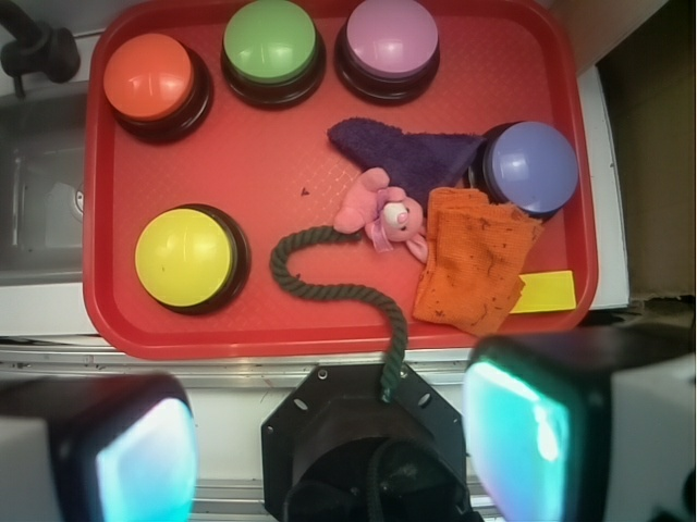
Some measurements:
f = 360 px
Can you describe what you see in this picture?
A red tray beside a grey sink holds colourful domed buttons, a pink plush toy, a dark green rope, purple and orange cloths and a flat yellow piece, with your glowing gripper fingertips in the foreground.

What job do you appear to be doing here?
I seem to be handling or sorting assorted items on a red tray.

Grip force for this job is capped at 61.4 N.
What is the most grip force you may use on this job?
I may use at most 61.4 N of grip force.

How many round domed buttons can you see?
There are five round domed buttons.

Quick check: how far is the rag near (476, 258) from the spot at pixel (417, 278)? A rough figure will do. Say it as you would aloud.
Five centimetres

